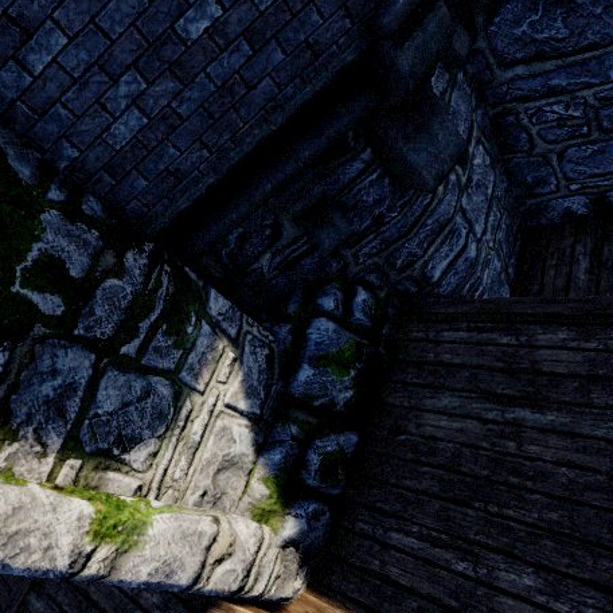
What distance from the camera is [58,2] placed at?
2.12 metres

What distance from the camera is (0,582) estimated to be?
5.83 meters

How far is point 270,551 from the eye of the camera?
3.23 metres

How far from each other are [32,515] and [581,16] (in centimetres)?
577

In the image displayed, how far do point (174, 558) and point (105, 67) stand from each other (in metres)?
2.82

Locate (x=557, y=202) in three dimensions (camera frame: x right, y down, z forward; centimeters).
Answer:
(350, -143, 602)

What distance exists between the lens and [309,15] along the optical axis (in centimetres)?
245

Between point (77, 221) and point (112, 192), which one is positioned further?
point (112, 192)

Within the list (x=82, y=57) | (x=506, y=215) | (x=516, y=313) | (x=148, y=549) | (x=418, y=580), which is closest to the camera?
(x=82, y=57)

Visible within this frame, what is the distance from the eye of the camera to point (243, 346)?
3447 millimetres

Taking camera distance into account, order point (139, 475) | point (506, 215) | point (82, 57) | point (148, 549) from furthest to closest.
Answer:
point (506, 215) > point (139, 475) > point (148, 549) > point (82, 57)

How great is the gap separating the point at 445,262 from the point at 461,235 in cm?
34

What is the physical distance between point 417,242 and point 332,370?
5.22 ft

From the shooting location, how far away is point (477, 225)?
5.11m

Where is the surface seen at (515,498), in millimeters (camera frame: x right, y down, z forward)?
(1491, 1370, 2973)

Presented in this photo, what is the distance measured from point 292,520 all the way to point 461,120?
4.31 meters

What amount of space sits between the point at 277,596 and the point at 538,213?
19.5 ft

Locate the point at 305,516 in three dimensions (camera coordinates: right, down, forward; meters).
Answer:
(0.00, 1.69, 3.36)

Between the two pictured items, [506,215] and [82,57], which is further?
[506,215]

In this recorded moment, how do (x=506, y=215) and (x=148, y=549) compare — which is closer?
(x=148, y=549)

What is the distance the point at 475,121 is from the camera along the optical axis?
5000 mm

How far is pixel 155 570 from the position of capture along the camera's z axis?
2.50m

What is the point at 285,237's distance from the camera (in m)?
3.82
